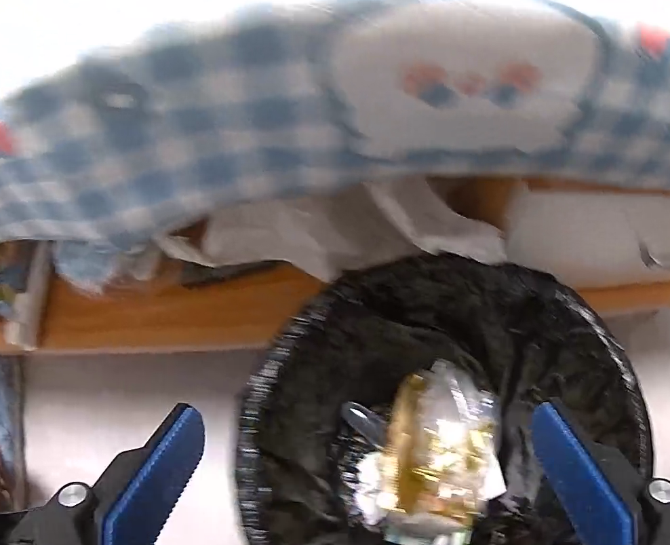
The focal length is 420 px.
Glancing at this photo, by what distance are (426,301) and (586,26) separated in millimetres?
225

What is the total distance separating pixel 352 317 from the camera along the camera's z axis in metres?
0.285

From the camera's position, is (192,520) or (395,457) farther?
(192,520)

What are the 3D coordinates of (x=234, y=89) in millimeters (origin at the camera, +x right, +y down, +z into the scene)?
(-36, -64, 133)

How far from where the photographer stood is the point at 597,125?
14.3cm

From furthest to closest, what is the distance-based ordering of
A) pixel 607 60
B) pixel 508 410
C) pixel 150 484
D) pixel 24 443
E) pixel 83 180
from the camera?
pixel 24 443
pixel 508 410
pixel 83 180
pixel 607 60
pixel 150 484

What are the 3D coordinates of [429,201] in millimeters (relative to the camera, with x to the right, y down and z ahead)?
(66, -51, 286)

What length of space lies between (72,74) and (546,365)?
0.356 m

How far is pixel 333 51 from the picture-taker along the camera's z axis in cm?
12.2

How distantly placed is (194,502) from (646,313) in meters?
0.705

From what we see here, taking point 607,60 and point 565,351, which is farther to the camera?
point 565,351

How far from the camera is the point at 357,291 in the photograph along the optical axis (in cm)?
27.5

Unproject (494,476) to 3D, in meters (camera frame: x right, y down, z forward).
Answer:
(0.153, 0.198, 0.350)

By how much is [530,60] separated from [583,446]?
124 mm

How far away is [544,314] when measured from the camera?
0.275 meters

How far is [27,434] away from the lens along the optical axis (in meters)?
0.486

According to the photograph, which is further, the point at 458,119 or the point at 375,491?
the point at 375,491

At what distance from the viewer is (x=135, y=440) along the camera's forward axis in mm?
480

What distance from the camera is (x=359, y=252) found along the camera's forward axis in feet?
1.029

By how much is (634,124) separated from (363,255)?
0.694ft

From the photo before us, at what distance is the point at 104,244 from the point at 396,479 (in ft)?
0.972

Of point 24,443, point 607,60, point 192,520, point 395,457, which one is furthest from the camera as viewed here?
point 24,443

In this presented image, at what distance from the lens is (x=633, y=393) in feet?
0.742
